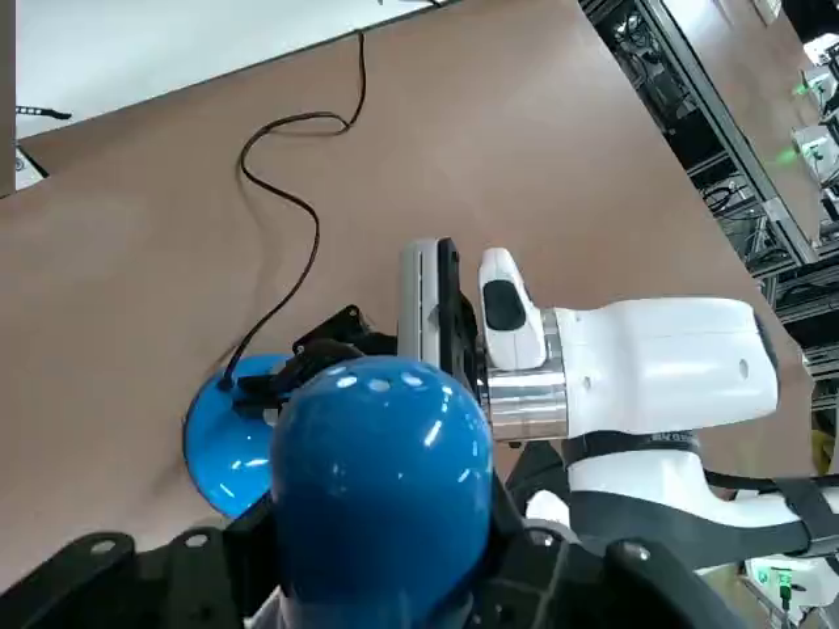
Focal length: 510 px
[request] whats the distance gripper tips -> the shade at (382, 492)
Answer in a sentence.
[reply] The shade at (382, 492) is located 2.0 inches from the end effector's fingertips.
